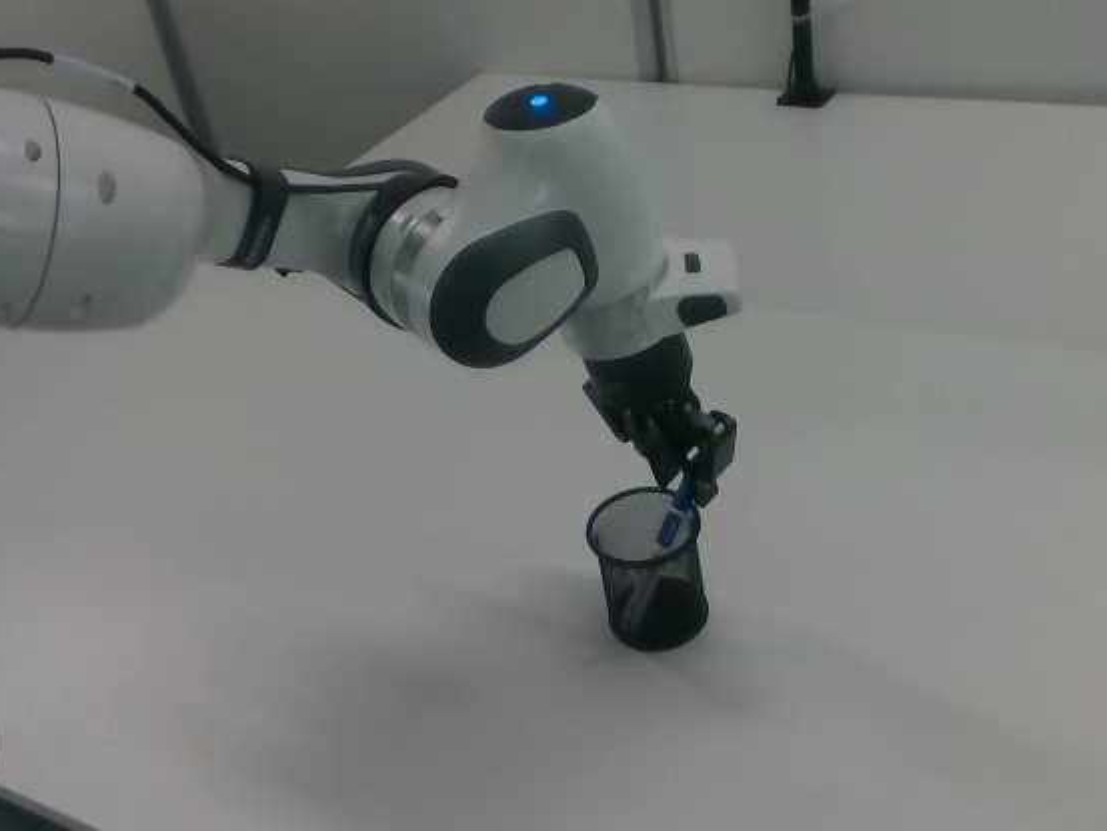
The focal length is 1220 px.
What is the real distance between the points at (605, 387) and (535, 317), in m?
0.138
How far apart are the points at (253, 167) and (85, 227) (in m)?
0.187
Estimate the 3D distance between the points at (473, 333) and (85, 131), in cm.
23.9
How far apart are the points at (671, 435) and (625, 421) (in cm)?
4.4
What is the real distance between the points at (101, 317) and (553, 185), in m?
0.264
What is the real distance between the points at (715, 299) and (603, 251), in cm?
8.8
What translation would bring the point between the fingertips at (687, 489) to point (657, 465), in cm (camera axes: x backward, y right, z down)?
0.3, -2.4, -1.9
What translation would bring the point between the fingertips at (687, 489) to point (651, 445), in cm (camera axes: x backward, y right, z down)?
1.4, -2.9, -3.6
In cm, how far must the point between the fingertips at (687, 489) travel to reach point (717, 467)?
7.2
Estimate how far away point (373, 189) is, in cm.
76.5
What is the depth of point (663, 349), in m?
0.826
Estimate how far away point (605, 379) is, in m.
0.838
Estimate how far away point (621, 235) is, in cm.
75.6
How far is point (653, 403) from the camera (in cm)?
84.6
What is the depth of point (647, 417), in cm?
87.5
